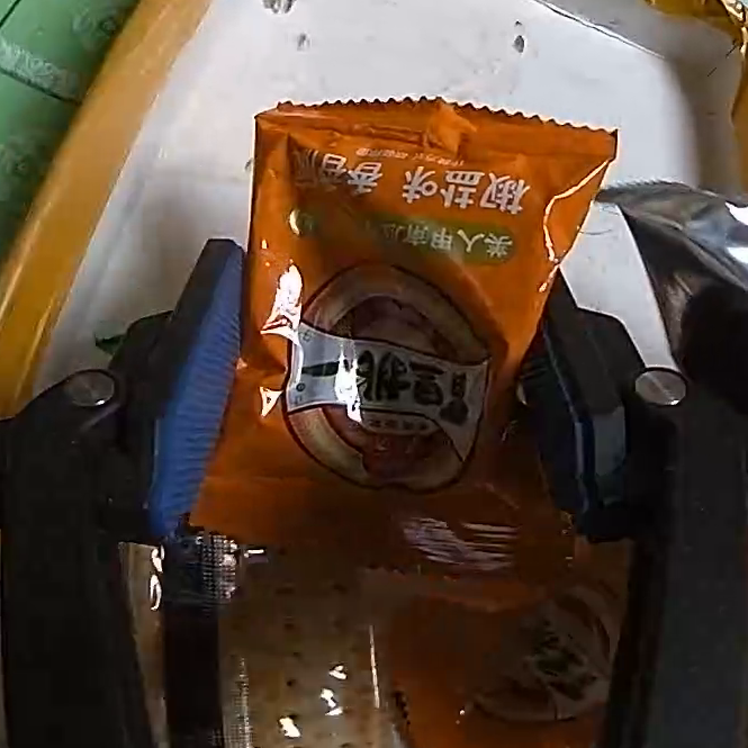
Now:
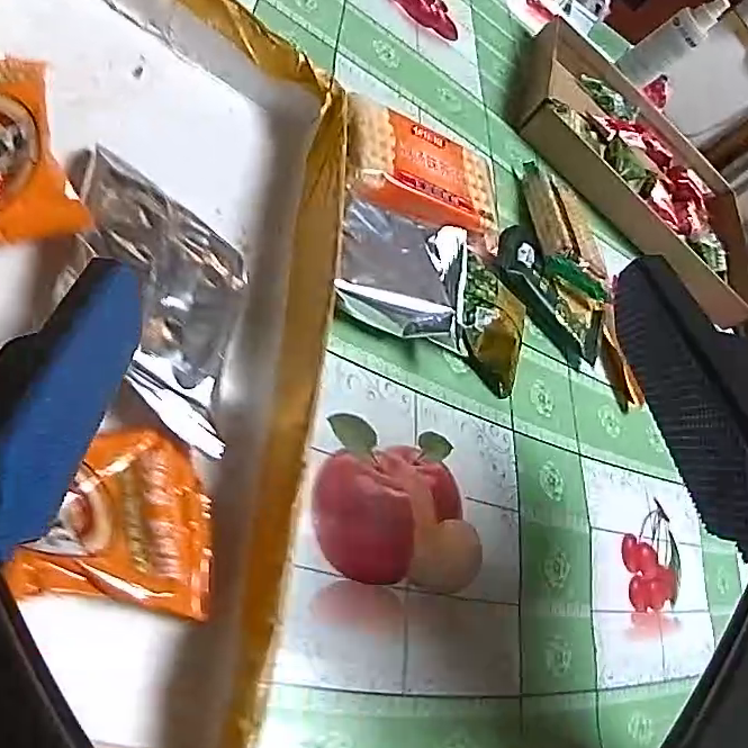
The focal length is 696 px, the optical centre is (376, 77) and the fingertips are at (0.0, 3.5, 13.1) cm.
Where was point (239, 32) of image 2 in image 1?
out of view
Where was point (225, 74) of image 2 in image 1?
[615, 23]
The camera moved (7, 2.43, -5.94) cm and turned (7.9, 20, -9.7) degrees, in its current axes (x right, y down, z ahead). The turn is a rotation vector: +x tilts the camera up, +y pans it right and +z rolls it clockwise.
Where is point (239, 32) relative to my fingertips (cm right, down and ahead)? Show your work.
Same point in image 1: out of view, so can't triangulate
Estimated depth: about 31.9 cm
Right of the camera = (x - centre x) * depth / focal length = (239 - 376) * 31.9 / 696 = -6.3 cm
Down from the camera = (y - centre y) * depth / focal length = (32 - 77) * 31.9 / 696 = -2.1 cm
Offset = (right, down, depth) - fingertips = (-6.3, -2.1, 31.9) - (0.0, 3.5, 13.1) = (-6.3, -5.6, 18.8) cm
Is that point where the fingertips would close? no
